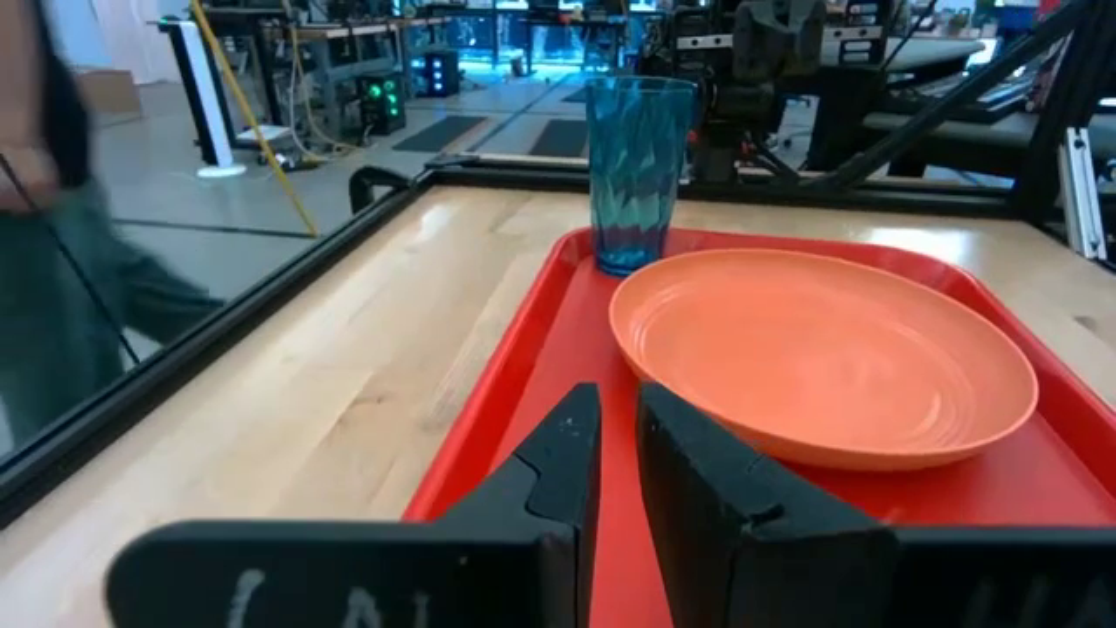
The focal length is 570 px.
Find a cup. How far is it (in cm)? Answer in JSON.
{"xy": [637, 105], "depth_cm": 42.4}
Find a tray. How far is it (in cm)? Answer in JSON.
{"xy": [1040, 480], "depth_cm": 29.8}
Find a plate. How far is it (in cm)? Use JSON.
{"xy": [862, 377], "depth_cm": 36.7}
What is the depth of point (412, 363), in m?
0.387
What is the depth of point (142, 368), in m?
0.351
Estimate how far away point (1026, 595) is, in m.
0.036
